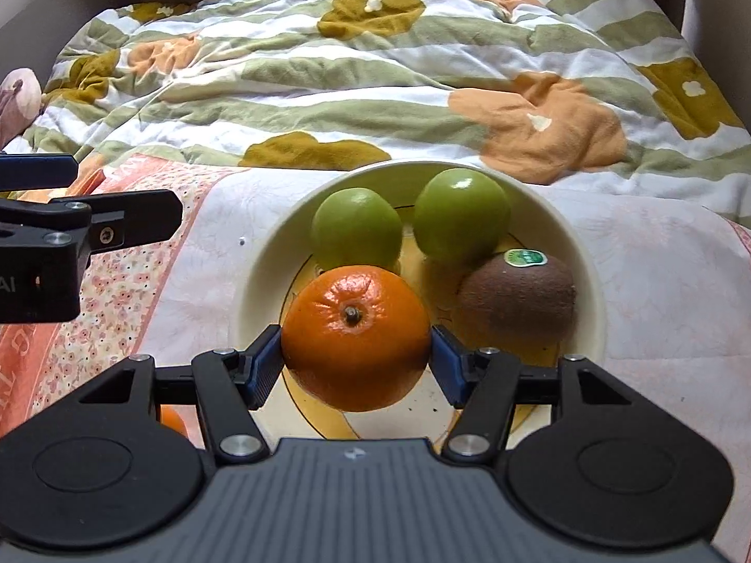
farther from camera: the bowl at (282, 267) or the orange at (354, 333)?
the bowl
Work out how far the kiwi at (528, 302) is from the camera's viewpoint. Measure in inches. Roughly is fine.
7 in
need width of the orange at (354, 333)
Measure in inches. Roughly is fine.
2 in
